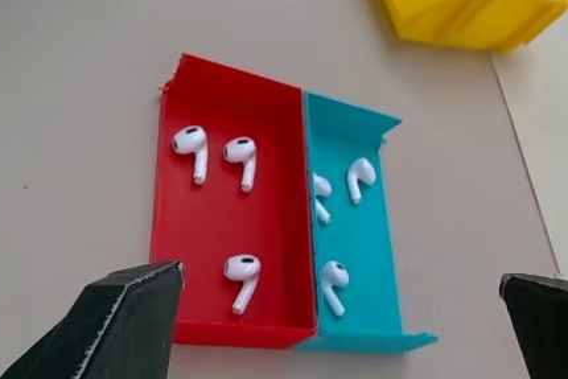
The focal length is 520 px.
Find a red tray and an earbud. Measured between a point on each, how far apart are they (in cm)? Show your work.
Red tray: at (213, 222), depth ≈ 27.6 cm
Earbud: at (239, 268), depth ≈ 26.0 cm
Offset in the image plane ≈ 2.9 cm
Depth offset = 27.6 − 26.0 = 1.6 cm
Total distance = √(offset in the image plane² + depth offset²) = √(2.9² + 1.6²) = 3.3 cm
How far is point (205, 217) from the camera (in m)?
0.274
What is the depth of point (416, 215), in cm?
35.2
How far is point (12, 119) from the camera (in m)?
0.250
